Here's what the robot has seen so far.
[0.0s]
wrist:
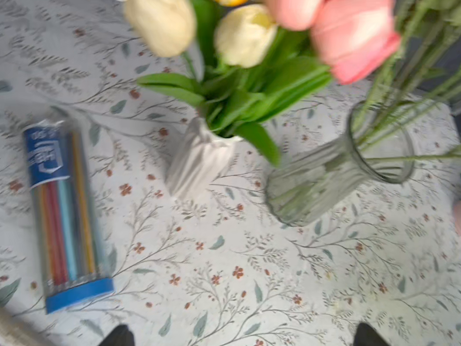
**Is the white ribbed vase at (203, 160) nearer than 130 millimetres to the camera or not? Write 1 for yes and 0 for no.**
0

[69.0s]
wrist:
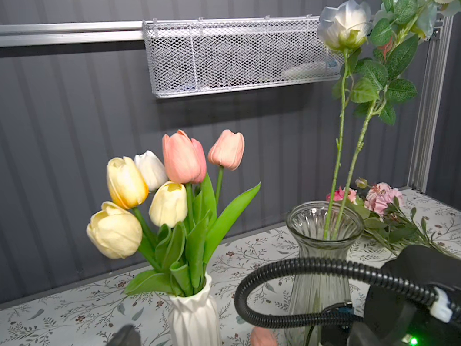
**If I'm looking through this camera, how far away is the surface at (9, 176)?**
548 millimetres

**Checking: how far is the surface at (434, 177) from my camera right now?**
873 millimetres

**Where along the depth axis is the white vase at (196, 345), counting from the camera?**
341 millimetres

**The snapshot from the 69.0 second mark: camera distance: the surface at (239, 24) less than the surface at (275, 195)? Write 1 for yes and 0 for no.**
1

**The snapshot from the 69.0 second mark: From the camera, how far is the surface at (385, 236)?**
620 millimetres

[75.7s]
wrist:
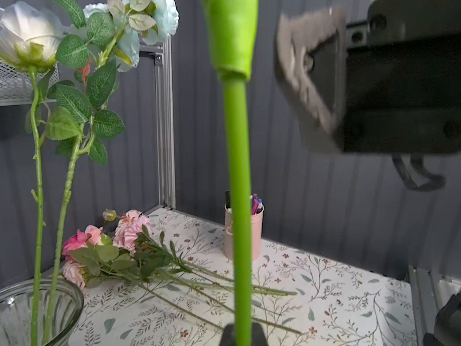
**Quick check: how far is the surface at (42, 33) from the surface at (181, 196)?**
687 millimetres

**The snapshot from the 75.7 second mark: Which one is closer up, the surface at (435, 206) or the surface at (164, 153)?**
the surface at (435, 206)

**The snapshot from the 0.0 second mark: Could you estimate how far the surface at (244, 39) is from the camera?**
181 millimetres

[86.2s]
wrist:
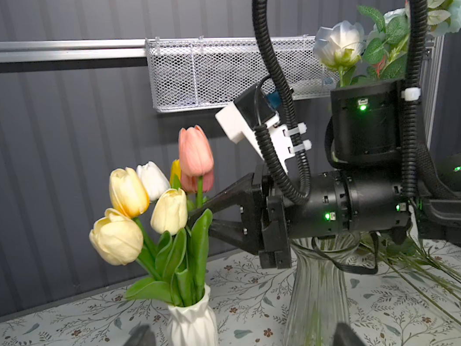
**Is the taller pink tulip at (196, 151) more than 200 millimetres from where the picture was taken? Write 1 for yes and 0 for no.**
1

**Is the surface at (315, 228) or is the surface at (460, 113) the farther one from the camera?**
the surface at (460, 113)

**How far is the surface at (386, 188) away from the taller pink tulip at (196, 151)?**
178 millimetres

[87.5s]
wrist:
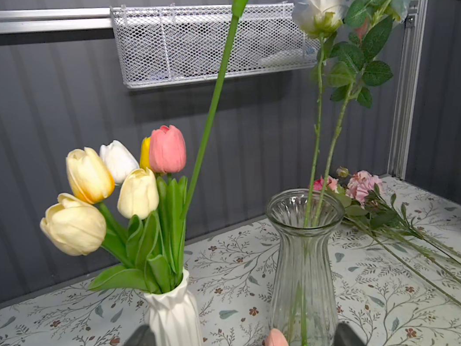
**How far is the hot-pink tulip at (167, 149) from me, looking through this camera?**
275 millimetres

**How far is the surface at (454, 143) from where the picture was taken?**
765 millimetres

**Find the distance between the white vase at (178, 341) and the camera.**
327 millimetres

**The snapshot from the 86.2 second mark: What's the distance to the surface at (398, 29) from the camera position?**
405 millimetres

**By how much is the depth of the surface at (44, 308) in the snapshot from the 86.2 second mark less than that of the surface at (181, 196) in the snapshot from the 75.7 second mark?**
361 millimetres

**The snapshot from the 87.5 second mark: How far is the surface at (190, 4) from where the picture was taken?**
555 millimetres

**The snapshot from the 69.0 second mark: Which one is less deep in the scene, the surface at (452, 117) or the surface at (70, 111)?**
the surface at (70, 111)

